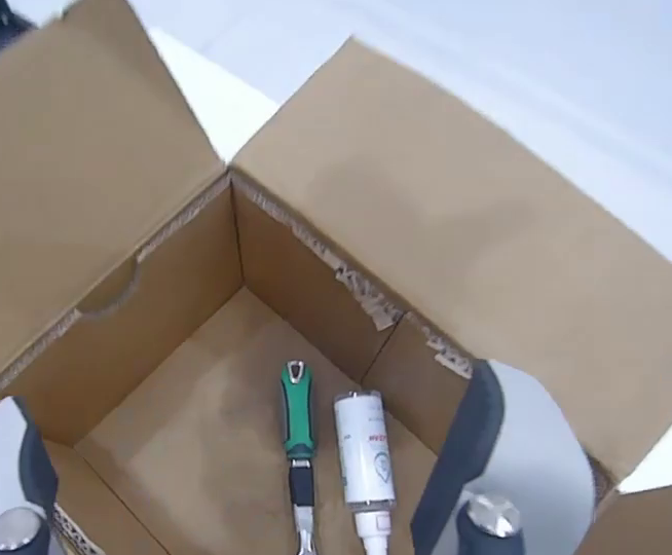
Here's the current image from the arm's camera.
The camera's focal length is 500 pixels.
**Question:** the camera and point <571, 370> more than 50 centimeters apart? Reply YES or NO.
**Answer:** NO

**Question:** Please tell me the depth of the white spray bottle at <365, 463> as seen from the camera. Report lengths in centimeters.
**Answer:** 37.3 centimeters

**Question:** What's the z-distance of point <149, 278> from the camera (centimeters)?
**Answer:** 33.4 centimeters

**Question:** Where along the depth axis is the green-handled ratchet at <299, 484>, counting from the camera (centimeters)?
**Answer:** 37.7 centimeters

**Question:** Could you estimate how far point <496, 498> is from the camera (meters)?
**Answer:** 0.080 meters

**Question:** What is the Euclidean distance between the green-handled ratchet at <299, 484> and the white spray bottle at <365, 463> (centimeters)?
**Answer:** 5.6 centimeters

